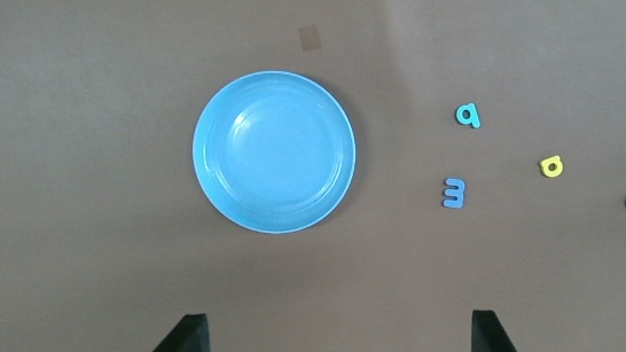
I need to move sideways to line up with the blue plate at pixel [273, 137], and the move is 0.112m to the left.
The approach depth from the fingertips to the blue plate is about 0.397m.
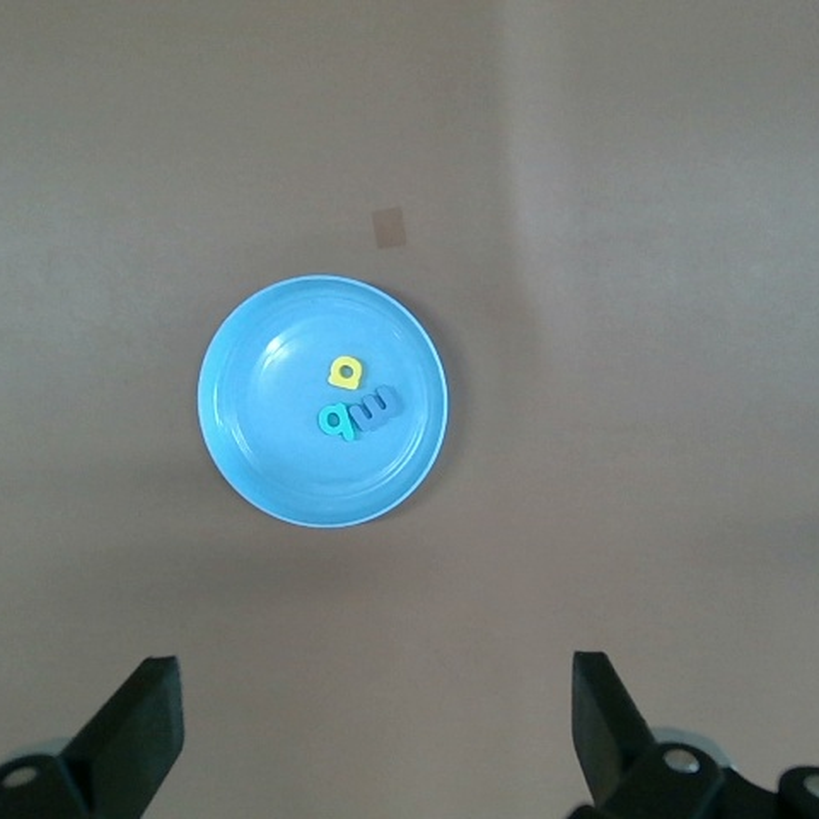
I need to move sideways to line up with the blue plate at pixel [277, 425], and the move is 0.108m to the left.
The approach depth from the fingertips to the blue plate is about 0.380m.
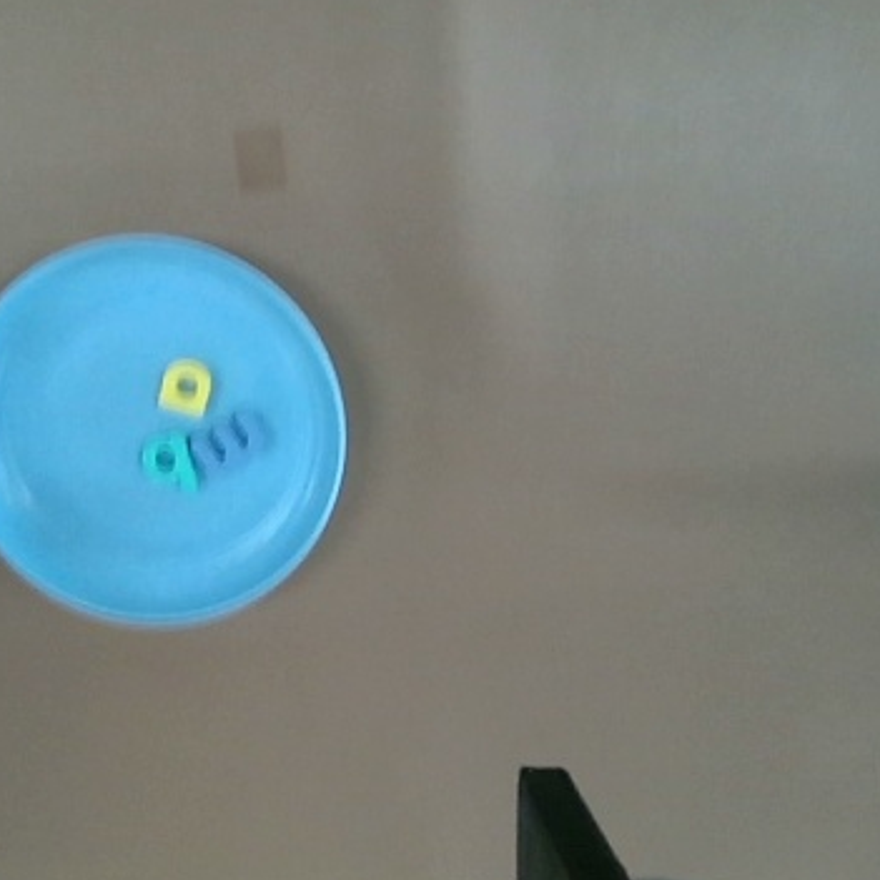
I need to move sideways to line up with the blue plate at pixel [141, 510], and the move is 0.072m to the left.
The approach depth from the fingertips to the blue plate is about 0.351m.
